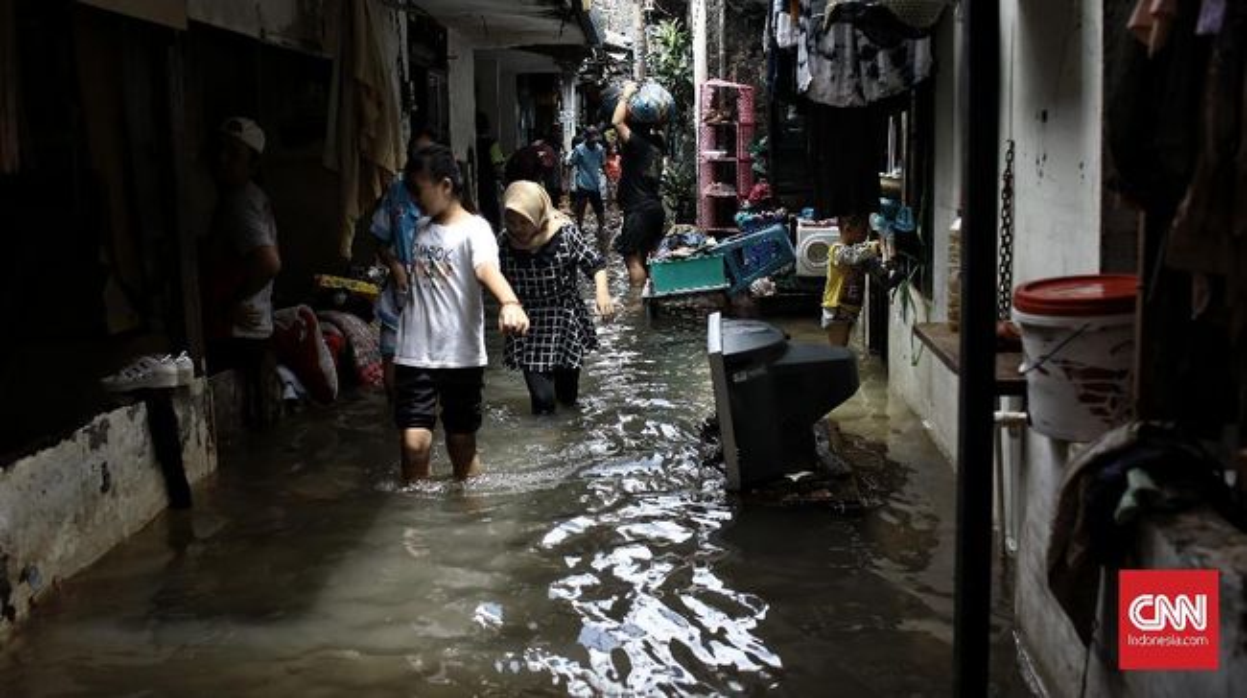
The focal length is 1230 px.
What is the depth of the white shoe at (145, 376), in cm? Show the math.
Edges: (101, 380), (179, 372)
Actual size parallel to the image plane ≈ 38.9 cm
Size in the image = √((179 − 101)² + (380 − 372)²) = 78 px
Depth = focal length × actual size ÷ size in the image = 1230 × 38.9 ÷ 78 = 613.4 cm
